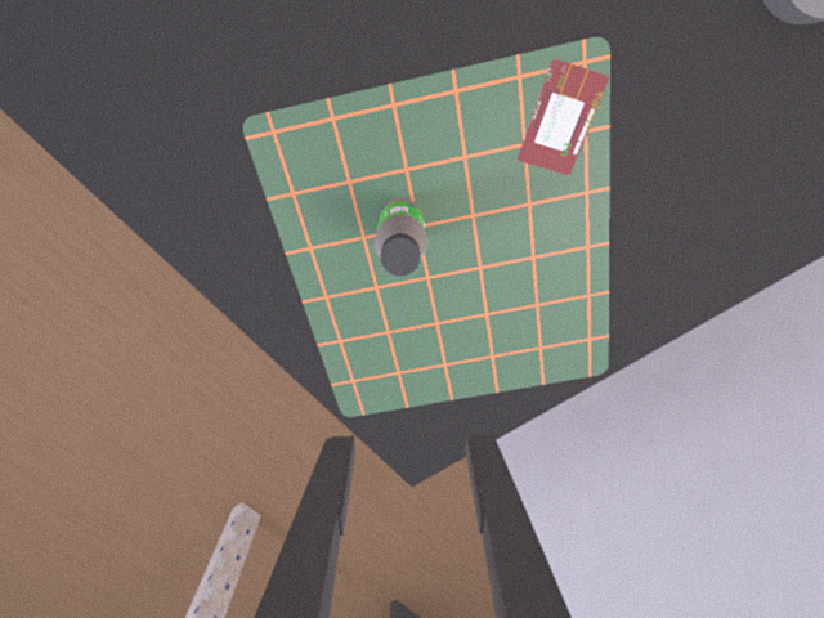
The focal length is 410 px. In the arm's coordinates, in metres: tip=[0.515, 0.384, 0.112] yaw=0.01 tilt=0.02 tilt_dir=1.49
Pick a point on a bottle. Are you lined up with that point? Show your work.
Bottle: pixel (401, 237)
Where the gripper would land: (408, 246)
Error right in the picture ≈ -0.005 m
Error up in the picture ≈ 0.006 m
Picture right, in the arm's axes = (cos(yaw), sin(yaw)) = (cos(0.01), sin(0.01)) = (1.000, 0.010)
Picture up, in the arm's axes = (-sin(yaw), cos(yaw)) = (-0.010, 1.000)
Move = error right × picture right + error up × picture up = -0.005 × (1.000, 0.010) + 0.006 × (-0.010, 1.000) = (-0.005, 0.006) m
Goal = tip + move = (0.515, 0.384) + (-0.005, 0.006) = (0.510, 0.390) m
Length of the move = √((-0.005)² + 0.006²) = 0.008 m
Lined up (within 0.02 m)? 0.008 < 0.02, so yes
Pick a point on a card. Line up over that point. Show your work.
Card: pixel (563, 116)
Where the gripper would land: (408, 246)
Error right in the picture ≈ 0.142 m
Error up in the picture ≈ 0.085 m
Picture right, in the arm's axes = (cos(yaw), sin(yaw)) = (cos(0.01), sin(0.01)) = (1.000, 0.010)
Picture up, in the arm's axes = (-sin(yaw), cos(yaw)) = (-0.010, 1.000)
Move = error right × picture right + error up × picture up = 0.142 × (1.000, 0.010) + 0.085 × (-0.010, 1.000) = (0.141, 0.086) m
Goal = tip + move = (0.515, 0.384) + (0.141, 0.086) = (0.656, 0.470) m
Length of the move = √(0.141² + 0.086²) = 0.165 m
Lined up before moving (within 0.02 m)? 0.165 ≥ 0.02, so no
